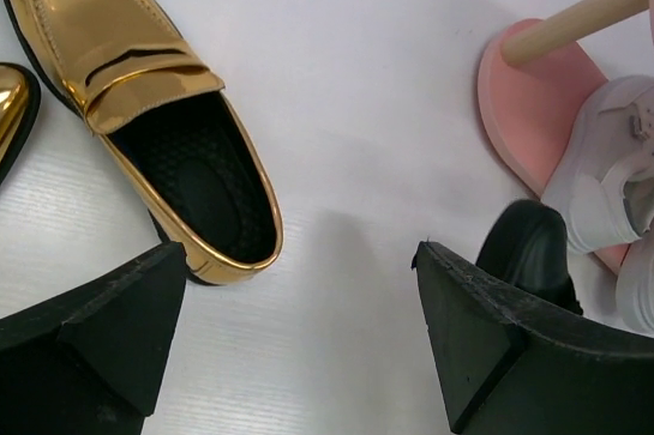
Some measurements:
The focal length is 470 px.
- Assuming they are the same real size, which would fill less of this camera's frame, the white sneaker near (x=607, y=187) or the black shoe near (x=525, y=247)?
= the white sneaker
- With y pointing up, when moving the mouse from the white sneaker to the shiny gold pointed shoe near (x=101, y=43), is the vertical offset negative or positive?
= positive
- If a printed copy of the photo were rotated by 180 degrees twice, where would the black shoe near (x=525, y=247) be, left or right?
= right
- If you widened the canvas to add room next to the white sneaker on the side away from the shiny gold pointed shoe near (x=101, y=43), which edge would you extend, left or right?
= right
- Between the claim that the shiny gold pointed shoe near (x=101, y=43) is further left than the white sneaker and the claim that the white sneaker is further left than the shiny gold pointed shoe near (x=101, y=43), which is correct, the second claim or the first claim?
= the first claim
- Would a stick that only spans the distance from the camera to the white sneaker be long enough to touch the black shoe near (x=525, y=247) from the camera?
= yes
